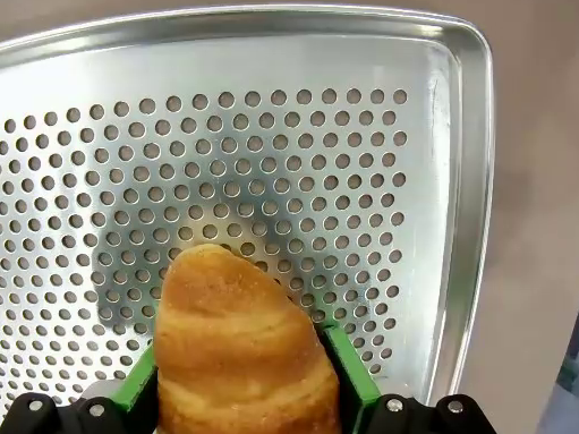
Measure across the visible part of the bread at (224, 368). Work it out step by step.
Physical size ≈ 4.9 cm
Edge pixels: (159, 371), (330, 364)
Apparent size = sqrt((330 - 159)^2 + (371 - 364)^2) = 171 px
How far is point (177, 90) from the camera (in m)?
0.120
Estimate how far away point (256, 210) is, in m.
0.133
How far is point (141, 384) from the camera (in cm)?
10.7
